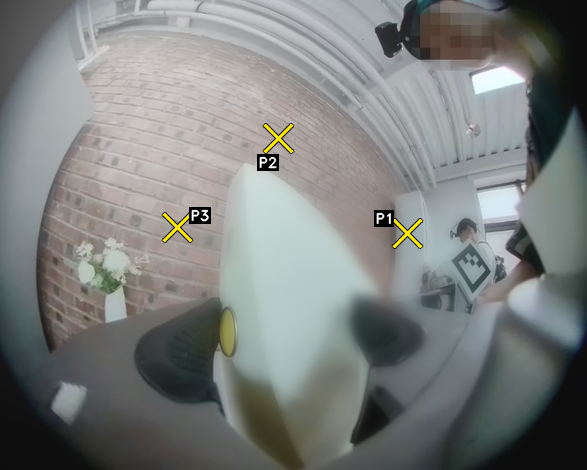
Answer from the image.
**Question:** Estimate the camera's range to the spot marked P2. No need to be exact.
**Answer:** 0.60 m, roughly.

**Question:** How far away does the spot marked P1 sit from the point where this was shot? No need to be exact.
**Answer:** Somewhere near 1.03 m.

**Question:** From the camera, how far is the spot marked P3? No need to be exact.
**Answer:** Maybe 0.37 m.

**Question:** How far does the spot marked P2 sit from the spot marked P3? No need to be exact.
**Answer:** roughly 0.58 m

